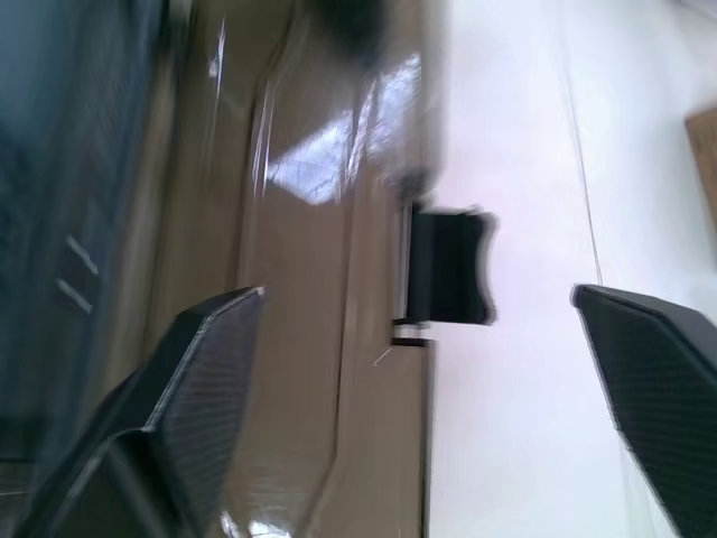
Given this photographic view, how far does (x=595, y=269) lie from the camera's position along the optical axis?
0.28 m

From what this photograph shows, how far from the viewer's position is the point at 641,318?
0.250 ft

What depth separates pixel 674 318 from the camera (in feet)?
0.23

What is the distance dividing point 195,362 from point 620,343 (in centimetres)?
7.6

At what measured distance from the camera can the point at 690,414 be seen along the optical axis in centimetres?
6.5

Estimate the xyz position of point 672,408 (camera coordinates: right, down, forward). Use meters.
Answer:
(0.050, 0.022, 0.069)

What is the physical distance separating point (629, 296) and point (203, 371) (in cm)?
7.9

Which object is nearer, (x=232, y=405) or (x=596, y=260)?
(x=232, y=405)

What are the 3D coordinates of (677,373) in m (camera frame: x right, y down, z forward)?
(0.050, 0.016, 0.067)

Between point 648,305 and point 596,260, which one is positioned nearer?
point 648,305

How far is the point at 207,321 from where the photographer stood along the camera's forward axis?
0.07 metres

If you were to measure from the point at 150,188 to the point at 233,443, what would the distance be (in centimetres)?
8.9

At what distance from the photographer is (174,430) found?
60mm

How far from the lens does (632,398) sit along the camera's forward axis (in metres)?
0.08

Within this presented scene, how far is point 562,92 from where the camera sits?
0.31 metres
